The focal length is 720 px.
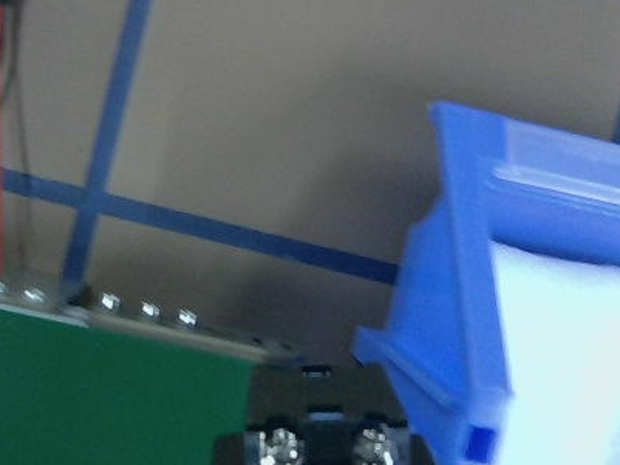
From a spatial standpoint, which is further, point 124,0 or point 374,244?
point 374,244

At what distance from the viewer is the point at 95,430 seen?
0.839 ft

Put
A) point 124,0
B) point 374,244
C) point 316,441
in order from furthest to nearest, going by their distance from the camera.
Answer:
point 374,244 → point 124,0 → point 316,441

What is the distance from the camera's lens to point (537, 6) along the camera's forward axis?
351 mm

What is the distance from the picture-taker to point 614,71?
14.18 inches

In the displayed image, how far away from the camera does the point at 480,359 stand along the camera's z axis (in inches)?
8.79

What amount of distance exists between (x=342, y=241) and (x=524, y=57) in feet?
0.412

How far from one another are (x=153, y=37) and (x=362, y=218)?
0.415 ft

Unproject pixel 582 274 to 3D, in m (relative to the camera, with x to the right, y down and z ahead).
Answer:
(0.125, 0.019, 0.340)

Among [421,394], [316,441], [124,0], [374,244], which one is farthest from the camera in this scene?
[374,244]

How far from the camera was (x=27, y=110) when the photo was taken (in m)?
0.310

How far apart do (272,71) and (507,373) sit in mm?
179

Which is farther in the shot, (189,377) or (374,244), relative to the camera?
(374,244)

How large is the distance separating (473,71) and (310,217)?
106mm

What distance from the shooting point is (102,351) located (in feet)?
0.834

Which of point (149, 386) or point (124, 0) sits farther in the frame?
point (124, 0)

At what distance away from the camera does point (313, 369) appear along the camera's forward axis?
154mm

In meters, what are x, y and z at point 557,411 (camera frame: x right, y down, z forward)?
(0.113, 0.082, 0.339)

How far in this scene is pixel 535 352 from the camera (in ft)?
1.106

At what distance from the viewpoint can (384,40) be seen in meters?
0.340

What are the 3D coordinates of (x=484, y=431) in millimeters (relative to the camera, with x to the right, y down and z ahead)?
(51, 59, 217)

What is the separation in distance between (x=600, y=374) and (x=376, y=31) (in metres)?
0.190

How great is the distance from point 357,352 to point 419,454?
0.608 ft
